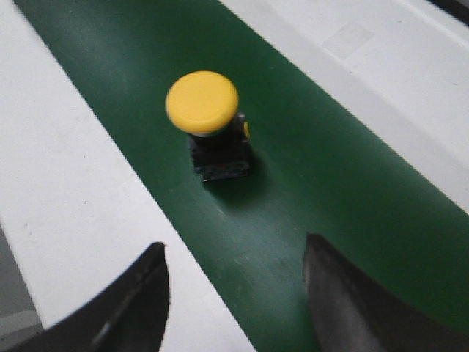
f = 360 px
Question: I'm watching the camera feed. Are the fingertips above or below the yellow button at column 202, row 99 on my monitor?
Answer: Below.

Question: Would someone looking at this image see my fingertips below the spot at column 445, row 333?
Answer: No.

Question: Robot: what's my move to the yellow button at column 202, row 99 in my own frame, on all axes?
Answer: Left by 19 mm, up by 38 mm, forward by 93 mm.

